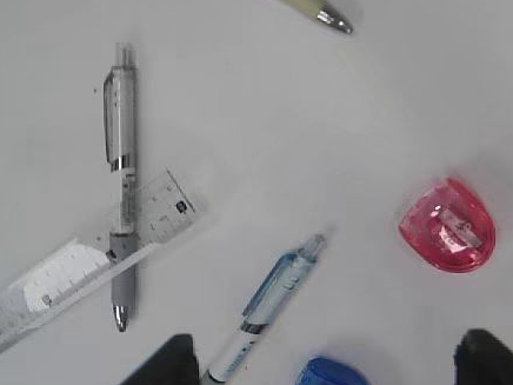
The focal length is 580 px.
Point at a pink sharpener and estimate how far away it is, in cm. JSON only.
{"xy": [448, 226], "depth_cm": 26.5}
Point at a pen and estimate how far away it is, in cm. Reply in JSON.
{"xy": [294, 266], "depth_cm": 28.7}
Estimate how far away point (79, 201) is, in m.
0.308
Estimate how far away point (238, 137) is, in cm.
28.8
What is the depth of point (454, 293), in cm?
28.7
